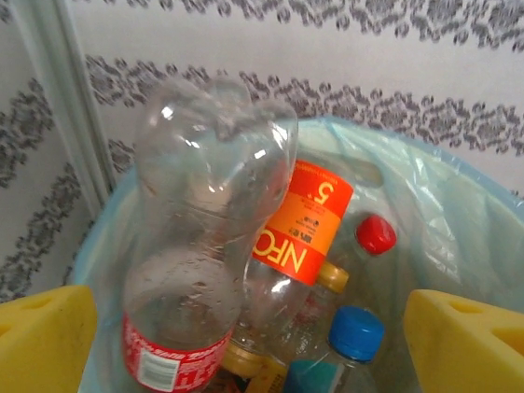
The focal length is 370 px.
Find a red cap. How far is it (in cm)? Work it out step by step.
Position in the image: (376, 233)
Edges: (361, 221), (389, 249)
Size in the image = √((389 − 361)² + (249 − 221)²) = 40 px
Real size ≈ 3.1 cm
Depth = focal length × real size / size in the image = 370 × 3.1 / 40 = 28.7 cm
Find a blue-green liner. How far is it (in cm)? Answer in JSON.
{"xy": [449, 216], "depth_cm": 26.1}
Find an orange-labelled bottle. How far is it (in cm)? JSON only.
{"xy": [306, 225], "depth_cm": 24.7}
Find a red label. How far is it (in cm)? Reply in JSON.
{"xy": [199, 366], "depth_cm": 18.1}
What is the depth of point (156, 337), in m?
0.171
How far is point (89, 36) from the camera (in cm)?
40.6
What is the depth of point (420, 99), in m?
0.421
